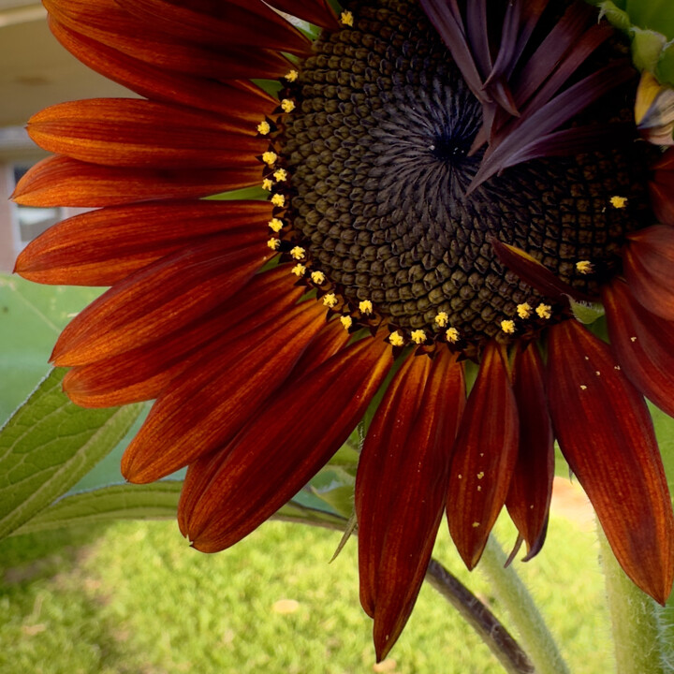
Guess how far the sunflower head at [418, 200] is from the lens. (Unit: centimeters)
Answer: 23.0 centimeters.
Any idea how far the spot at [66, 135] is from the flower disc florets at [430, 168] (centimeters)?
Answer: Just about 6.6 centimeters.
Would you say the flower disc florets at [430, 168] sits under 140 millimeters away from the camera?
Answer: No.
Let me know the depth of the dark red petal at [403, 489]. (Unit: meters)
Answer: Maybe 0.219 meters.
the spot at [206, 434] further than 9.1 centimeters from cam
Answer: Yes.
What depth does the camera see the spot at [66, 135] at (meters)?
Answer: Its depth is about 0.237 meters.
